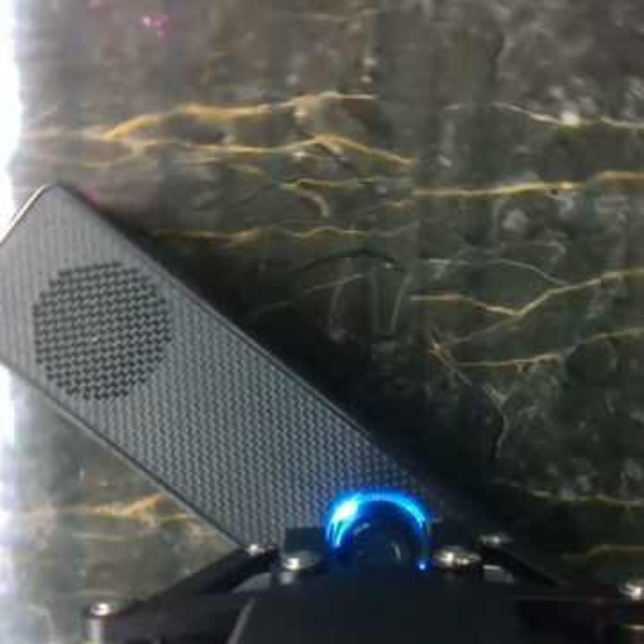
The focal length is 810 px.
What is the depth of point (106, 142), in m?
0.307
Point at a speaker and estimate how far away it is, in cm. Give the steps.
Pixel: (74, 306)
Edge pixels: (150, 478), (257, 346)
Size in the image = √((257 − 150)² + (478 − 346)²) = 170 px
Real size ≈ 5.5 cm
Depth = focal length × real size ÷ size in the image = 810 × 5.5 ÷ 170 = 26.2 cm
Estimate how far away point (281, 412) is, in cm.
26.1
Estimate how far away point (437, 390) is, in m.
0.315
